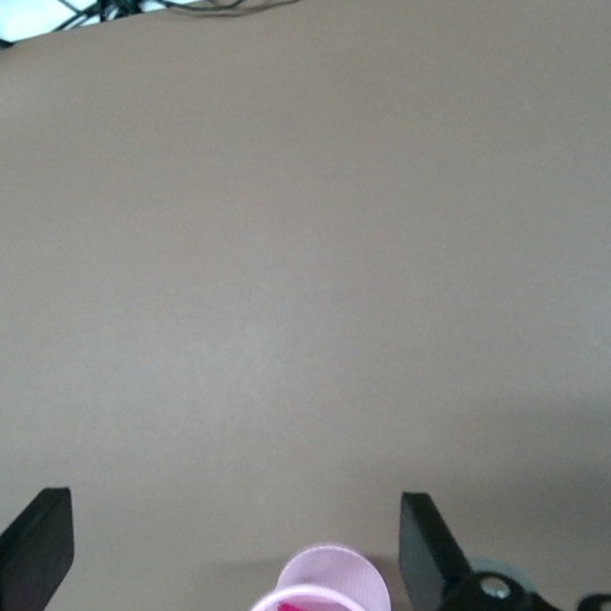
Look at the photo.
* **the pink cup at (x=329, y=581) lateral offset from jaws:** 45mm to the right.
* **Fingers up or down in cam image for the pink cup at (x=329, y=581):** Down.
